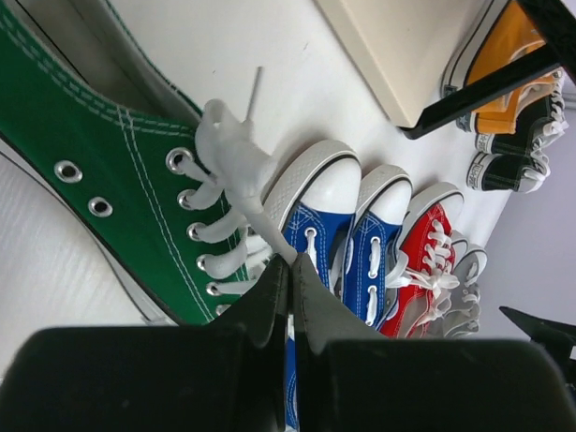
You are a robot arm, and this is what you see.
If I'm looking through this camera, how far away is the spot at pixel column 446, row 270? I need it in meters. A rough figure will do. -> 0.54 meters
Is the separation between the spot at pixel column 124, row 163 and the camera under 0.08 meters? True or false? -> false
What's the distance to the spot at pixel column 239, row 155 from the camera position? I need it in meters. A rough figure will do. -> 0.14 meters
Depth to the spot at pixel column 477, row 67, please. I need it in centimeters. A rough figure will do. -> 41 centimeters
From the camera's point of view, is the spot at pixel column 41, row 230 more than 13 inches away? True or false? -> false
